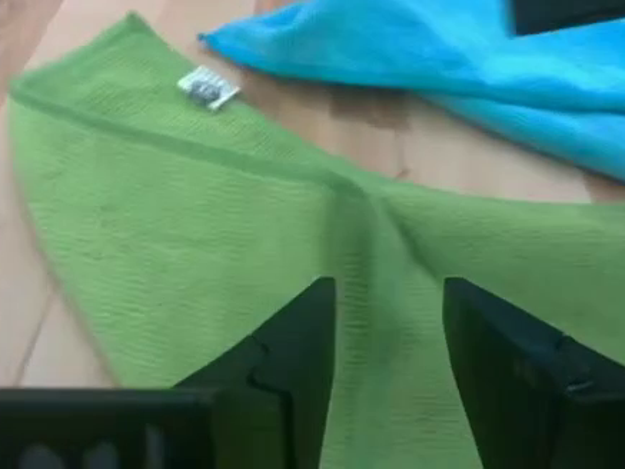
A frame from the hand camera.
Q: Operator question: how far should I jog the arm left/right and up/down to center on the small white label (mm)?
A: 73 millimetres left, then 38 millimetres up.
Q: Relative to my gripper, is the cloth at x=196, y=212 on the left or the right?
A: Left.
Q: What's the approach distance from the fingertips to the small white label (mm)?
A: 114 millimetres.
Q: The cloth at x=196, y=212: how far in front of the fingers, along the direction the hand points (mm)?
A: 67 millimetres.
